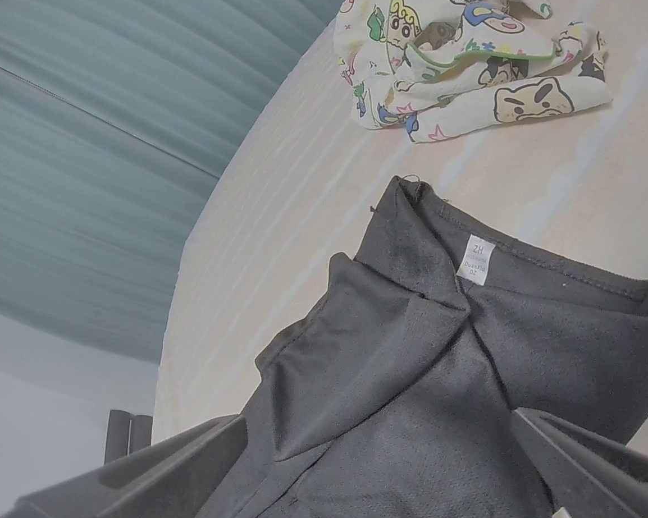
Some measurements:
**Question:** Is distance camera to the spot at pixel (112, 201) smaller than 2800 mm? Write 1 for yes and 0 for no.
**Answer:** 1

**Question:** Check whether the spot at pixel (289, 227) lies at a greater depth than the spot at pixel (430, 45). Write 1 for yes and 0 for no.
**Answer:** 1

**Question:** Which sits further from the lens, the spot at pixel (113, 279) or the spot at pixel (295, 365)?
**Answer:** spot at pixel (113, 279)

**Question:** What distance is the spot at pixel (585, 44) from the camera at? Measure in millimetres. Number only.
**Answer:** 111

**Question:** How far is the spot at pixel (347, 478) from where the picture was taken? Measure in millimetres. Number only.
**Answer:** 146

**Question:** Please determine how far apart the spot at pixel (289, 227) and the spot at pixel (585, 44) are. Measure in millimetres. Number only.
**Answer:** 351

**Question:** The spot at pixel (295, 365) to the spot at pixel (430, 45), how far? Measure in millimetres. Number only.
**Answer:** 260

